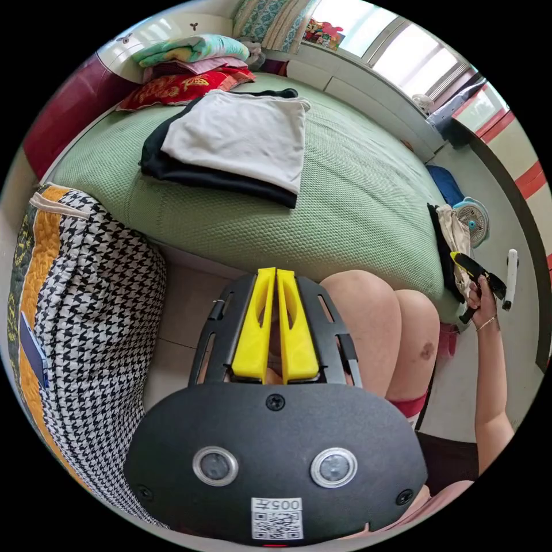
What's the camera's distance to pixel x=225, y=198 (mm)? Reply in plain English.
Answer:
The camera sees pixel x=225, y=198 at a depth of 247 millimetres.
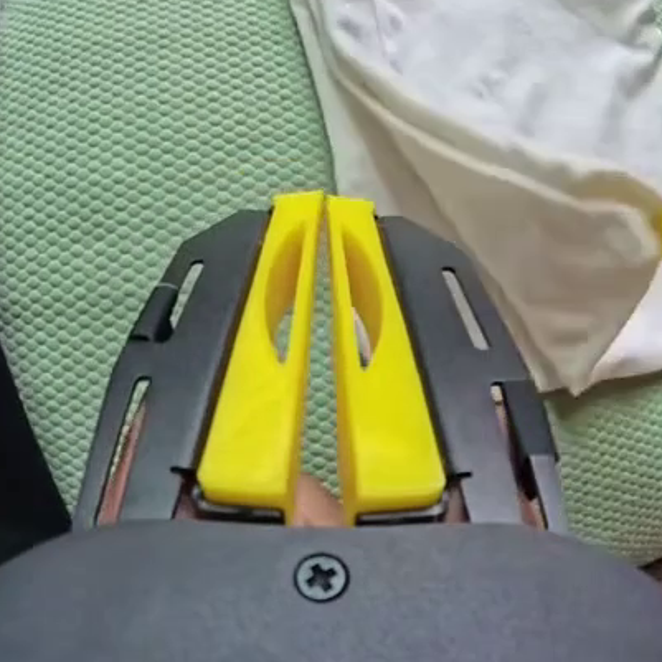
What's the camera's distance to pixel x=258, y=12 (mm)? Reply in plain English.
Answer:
The camera sees pixel x=258, y=12 at a depth of 223 millimetres.
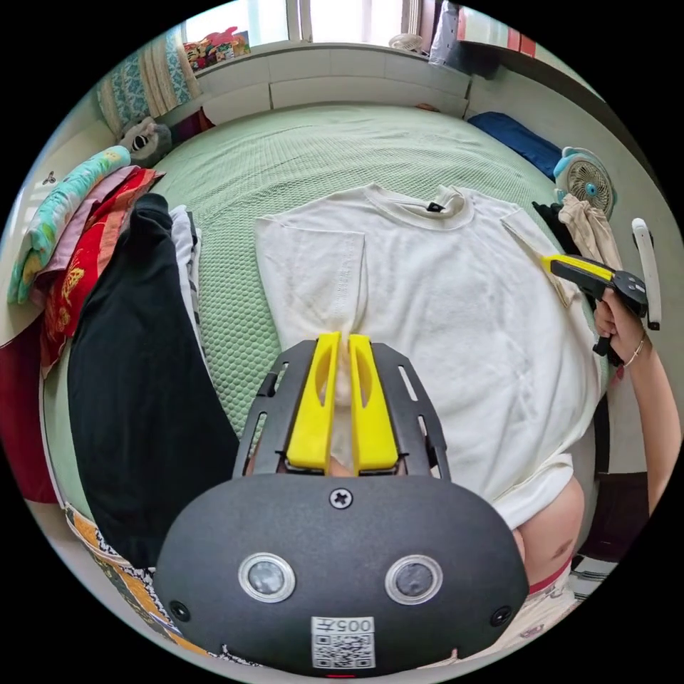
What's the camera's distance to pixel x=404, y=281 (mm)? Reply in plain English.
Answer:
The camera sees pixel x=404, y=281 at a depth of 205 millimetres.
